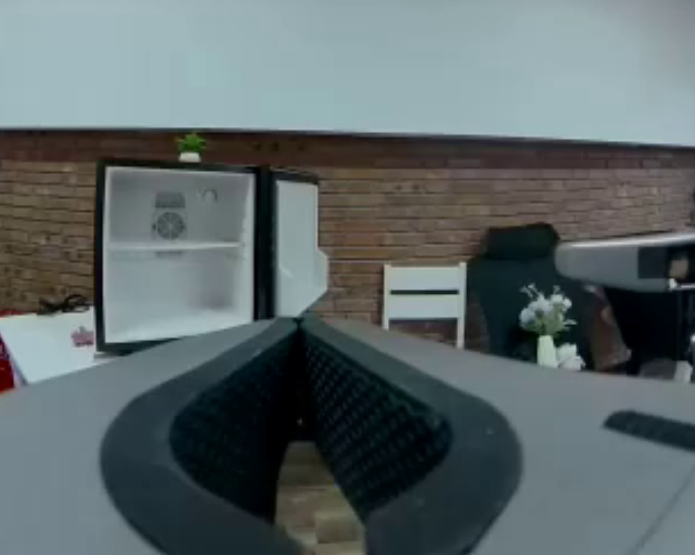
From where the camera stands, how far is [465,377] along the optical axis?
0.09m

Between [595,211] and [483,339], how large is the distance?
1.04 metres

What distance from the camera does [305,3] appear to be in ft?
3.65

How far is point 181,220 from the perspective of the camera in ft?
3.05

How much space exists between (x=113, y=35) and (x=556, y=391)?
5.521 ft

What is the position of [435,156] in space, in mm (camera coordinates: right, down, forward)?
(416, -531, 1505)

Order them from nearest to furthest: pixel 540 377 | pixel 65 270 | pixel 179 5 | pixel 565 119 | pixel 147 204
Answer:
pixel 540 377 < pixel 147 204 < pixel 179 5 < pixel 65 270 < pixel 565 119

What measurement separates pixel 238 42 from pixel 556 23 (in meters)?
1.65

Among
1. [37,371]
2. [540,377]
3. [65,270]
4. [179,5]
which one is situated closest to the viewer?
[540,377]

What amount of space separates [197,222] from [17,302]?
3.920ft

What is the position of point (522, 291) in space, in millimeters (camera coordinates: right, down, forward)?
(708, 84, 1410)

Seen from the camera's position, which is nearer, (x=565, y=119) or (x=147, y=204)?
(x=147, y=204)

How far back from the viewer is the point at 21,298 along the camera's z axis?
4.168 feet

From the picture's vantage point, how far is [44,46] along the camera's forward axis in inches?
36.07

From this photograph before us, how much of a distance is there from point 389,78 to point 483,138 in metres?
0.50

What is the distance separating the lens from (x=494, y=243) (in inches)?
59.98

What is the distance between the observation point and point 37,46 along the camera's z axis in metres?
0.91

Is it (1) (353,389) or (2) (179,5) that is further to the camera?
(2) (179,5)

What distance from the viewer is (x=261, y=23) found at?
1100 mm

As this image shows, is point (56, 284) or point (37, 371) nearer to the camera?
point (37, 371)

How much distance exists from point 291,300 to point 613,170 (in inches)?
78.68

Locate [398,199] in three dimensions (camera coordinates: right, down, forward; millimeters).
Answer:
(233, -334, 1515)

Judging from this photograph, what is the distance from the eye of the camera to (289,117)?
1221 millimetres
